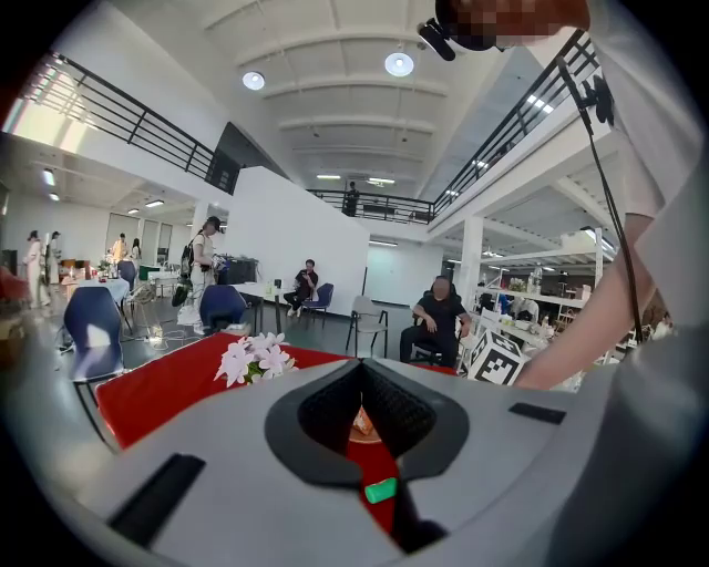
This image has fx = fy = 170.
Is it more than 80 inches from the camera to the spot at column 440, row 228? Yes.
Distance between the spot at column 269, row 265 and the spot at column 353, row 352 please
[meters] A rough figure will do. Roughly 2.75 meters.
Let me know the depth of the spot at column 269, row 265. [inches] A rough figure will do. Roughly 142 inches.
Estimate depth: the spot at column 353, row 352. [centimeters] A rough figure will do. Roughly 226 centimeters.
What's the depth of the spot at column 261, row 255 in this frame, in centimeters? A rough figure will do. Roughly 360 centimeters.
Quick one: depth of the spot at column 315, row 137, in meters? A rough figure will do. Roughly 5.06 meters.
